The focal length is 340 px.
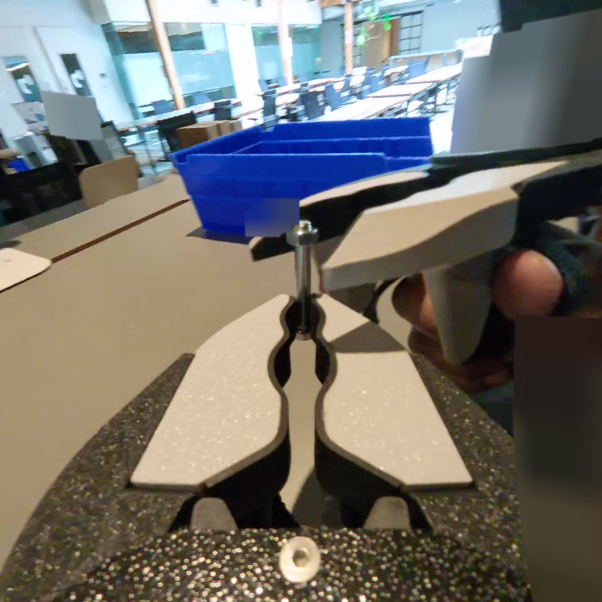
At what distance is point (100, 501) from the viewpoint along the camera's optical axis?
0.058 meters

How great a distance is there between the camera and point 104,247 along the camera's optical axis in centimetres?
49.5

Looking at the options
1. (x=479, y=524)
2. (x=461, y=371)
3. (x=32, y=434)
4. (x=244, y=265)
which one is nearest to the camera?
(x=479, y=524)

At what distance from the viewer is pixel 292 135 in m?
0.579

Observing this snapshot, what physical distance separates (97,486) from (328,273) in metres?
0.067

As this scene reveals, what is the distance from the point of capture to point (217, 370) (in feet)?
0.293

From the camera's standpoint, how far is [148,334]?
1.007 feet

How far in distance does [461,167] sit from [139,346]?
270 millimetres

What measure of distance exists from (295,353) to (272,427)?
192 millimetres

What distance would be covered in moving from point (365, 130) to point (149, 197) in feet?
1.410

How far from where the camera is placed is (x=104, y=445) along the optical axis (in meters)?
0.069

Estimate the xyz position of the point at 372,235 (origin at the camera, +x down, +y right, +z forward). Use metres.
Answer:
(-0.017, 0.019, 0.090)

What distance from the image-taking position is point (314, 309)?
0.395 feet

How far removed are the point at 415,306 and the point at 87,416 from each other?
22.8cm

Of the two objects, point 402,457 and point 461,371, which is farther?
point 461,371

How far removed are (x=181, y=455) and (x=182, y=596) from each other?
0.026 metres

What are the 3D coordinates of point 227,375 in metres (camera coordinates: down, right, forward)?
(0.020, -0.019, 0.088)

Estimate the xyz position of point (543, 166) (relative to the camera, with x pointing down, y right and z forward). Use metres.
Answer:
(-0.041, 0.076, 0.109)

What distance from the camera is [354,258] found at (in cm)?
8.8

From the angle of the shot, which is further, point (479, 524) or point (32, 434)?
point (32, 434)

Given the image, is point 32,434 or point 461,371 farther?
point 32,434

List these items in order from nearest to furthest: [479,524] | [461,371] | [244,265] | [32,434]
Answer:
[479,524] < [461,371] < [32,434] < [244,265]

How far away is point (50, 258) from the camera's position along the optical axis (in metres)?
0.486
